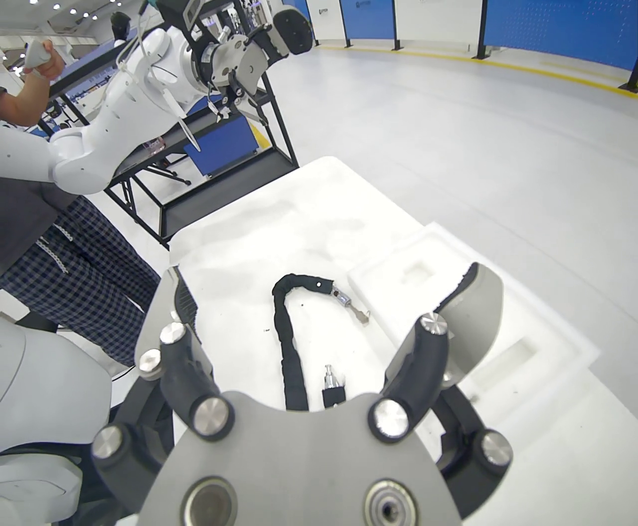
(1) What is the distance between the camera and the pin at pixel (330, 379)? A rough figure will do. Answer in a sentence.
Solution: In camera coordinates, the pin at pixel (330, 379) has a depth of 37 cm.
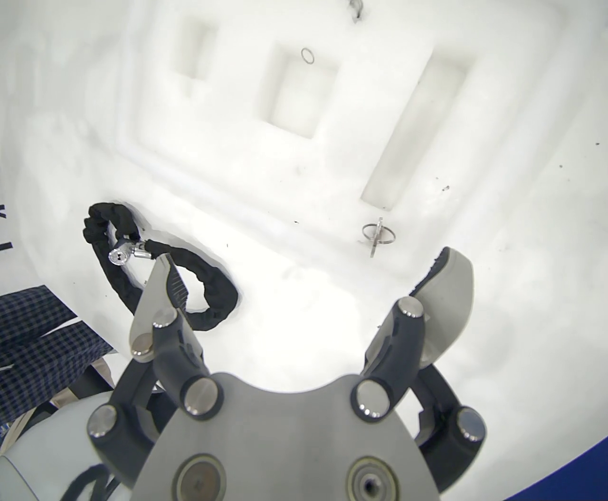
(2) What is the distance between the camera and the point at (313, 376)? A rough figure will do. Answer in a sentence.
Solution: In camera coordinates, the point at (313, 376) has a depth of 26 cm.
